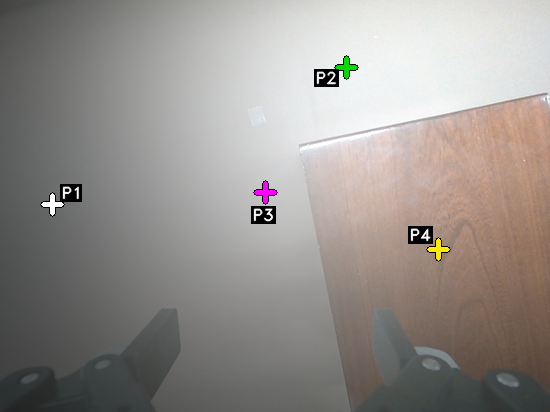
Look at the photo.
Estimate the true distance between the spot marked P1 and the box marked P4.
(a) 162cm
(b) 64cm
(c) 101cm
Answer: (b) 64cm
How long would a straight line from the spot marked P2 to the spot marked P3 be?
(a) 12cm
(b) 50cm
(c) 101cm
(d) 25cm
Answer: (d) 25cm
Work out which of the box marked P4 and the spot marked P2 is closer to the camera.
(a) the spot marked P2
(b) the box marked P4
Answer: (b) the box marked P4
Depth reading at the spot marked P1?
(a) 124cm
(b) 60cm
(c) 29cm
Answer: (b) 60cm
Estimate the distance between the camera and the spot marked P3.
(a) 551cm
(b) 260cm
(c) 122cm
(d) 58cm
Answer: (d) 58cm
